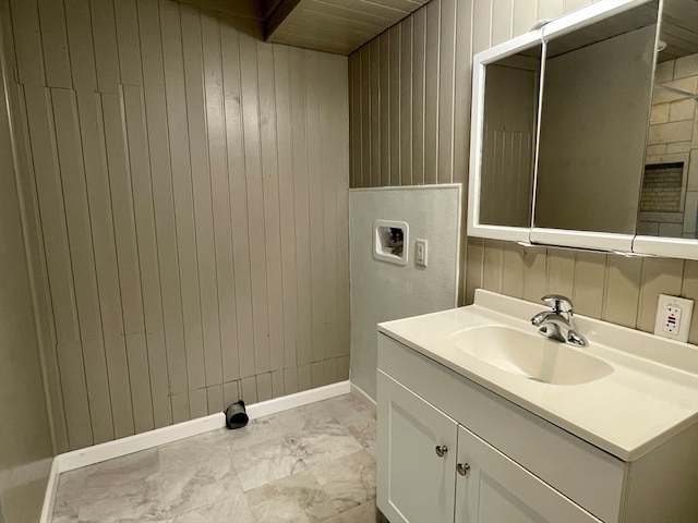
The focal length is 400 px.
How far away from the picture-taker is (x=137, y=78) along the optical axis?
6.03 feet

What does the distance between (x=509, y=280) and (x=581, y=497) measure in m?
0.80

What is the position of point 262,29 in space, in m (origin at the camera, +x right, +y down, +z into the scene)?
(-0.45, -1.20, 2.07)

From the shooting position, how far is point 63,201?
1773 mm

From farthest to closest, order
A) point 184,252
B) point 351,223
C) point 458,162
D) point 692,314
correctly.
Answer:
point 351,223 → point 184,252 → point 458,162 → point 692,314

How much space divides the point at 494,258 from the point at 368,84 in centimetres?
123

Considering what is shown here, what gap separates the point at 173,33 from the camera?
1.88 m

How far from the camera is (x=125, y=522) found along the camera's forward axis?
1.62 meters

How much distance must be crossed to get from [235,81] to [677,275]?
1990 millimetres

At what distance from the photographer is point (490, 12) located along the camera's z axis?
1.44 metres

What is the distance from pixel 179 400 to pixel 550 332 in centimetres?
185

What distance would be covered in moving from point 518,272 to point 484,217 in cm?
25

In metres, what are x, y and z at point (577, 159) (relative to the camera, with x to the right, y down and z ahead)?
(0.71, -0.32, 1.24)

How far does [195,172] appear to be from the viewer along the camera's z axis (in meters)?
2.01

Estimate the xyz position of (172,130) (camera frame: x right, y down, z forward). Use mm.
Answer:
(-852, -635, 1934)

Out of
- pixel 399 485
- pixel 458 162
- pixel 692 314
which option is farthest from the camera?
pixel 458 162

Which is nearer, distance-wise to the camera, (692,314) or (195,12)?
(692,314)

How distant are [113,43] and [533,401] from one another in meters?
2.13

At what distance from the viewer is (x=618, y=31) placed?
3.58ft

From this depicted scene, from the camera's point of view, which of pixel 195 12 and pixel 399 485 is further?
pixel 195 12

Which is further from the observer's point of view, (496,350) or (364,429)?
(364,429)

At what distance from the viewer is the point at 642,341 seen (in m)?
1.08

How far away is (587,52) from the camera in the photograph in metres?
1.18
